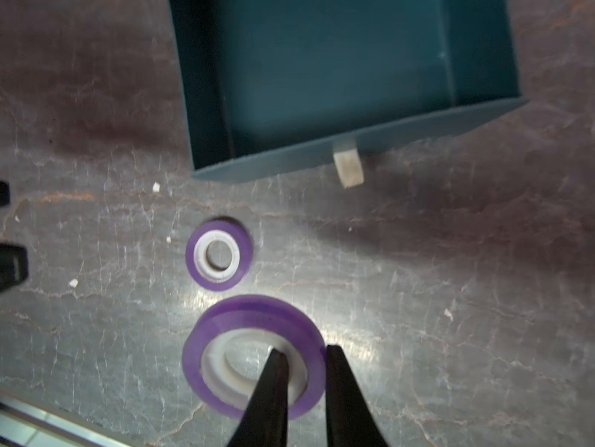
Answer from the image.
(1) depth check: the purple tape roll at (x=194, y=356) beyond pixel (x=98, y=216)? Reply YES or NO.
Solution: NO
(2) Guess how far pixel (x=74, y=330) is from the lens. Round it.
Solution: Roughly 24 centimetres
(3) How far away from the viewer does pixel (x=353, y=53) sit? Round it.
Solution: Roughly 19 centimetres
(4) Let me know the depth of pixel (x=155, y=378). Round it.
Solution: Roughly 23 centimetres
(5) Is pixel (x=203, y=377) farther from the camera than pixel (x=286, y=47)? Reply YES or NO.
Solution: NO
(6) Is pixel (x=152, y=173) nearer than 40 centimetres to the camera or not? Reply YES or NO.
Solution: YES
